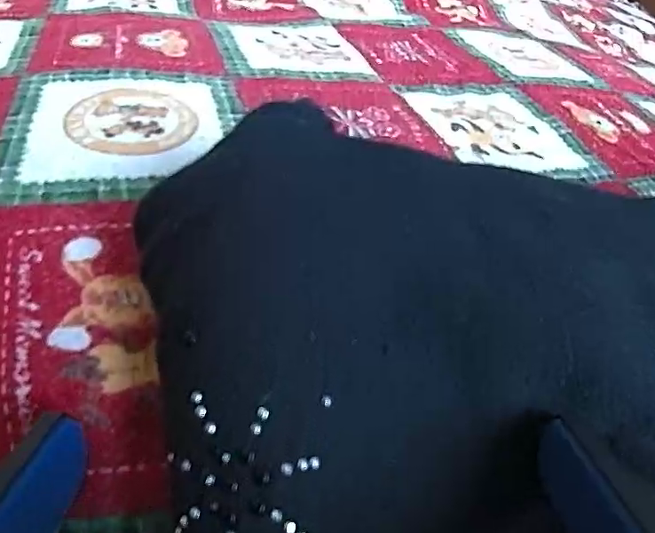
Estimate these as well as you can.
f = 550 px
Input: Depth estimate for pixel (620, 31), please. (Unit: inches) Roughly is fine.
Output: Approx. 22 in
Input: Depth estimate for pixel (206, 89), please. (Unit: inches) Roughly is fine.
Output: Approx. 9 in
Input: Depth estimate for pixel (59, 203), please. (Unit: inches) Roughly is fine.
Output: Approx. 6 in
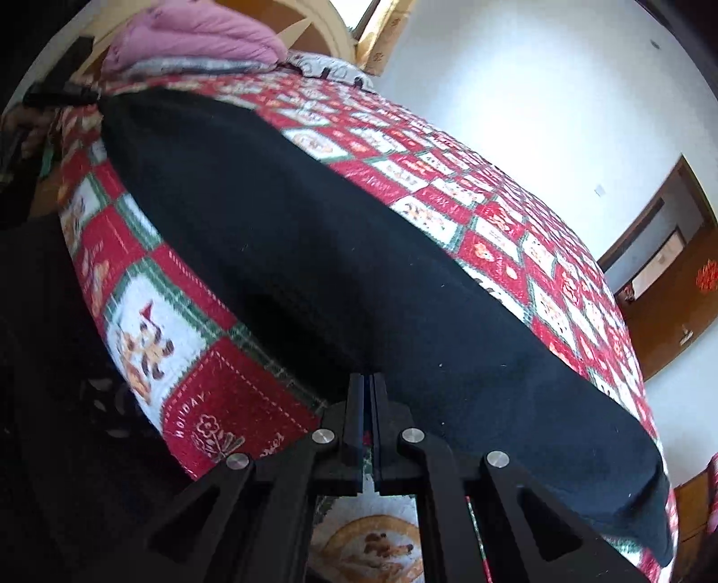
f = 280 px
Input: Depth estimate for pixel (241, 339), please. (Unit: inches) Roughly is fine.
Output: Approx. 5 in
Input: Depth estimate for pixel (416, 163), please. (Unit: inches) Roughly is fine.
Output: Approx. 18 in
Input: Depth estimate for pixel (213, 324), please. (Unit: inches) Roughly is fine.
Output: Approx. 5 in
